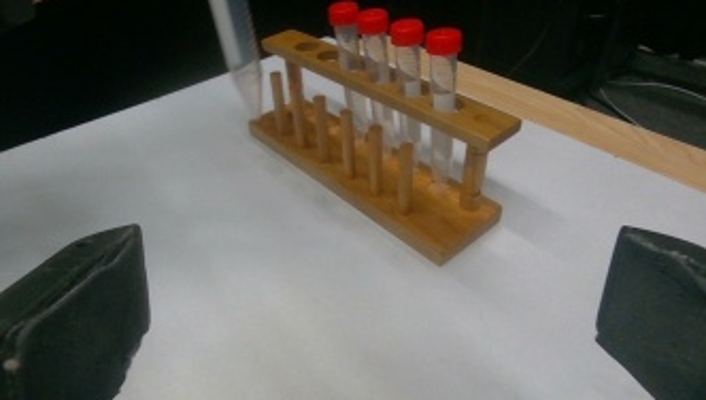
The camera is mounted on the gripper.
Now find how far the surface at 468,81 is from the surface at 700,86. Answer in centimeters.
roughly 166.2 centimeters
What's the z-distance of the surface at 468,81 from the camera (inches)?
About 22.5 inches.
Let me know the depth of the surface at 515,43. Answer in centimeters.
149.9 centimeters.
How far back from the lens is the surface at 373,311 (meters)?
Estimated at 0.289 meters.
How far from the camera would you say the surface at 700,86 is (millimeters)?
About 1768 millimeters.
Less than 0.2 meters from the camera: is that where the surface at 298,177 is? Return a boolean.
False
